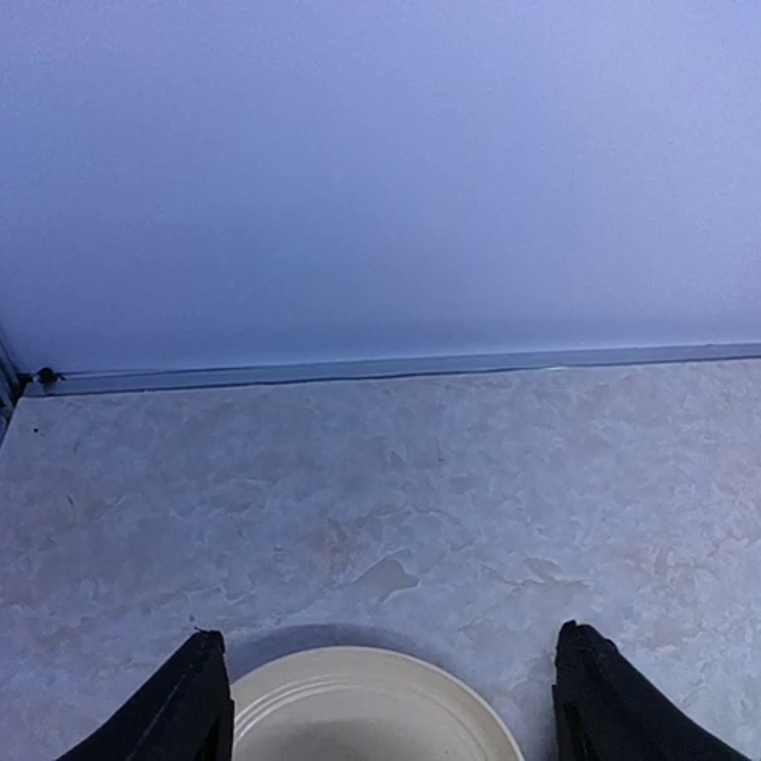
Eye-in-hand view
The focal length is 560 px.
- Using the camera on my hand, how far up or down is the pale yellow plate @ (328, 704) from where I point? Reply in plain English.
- Move 0.218 metres down.
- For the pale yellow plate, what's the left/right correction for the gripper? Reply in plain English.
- 0.035 metres left to line up with the pale yellow plate.
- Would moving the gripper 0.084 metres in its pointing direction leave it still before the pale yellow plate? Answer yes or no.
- Yes.
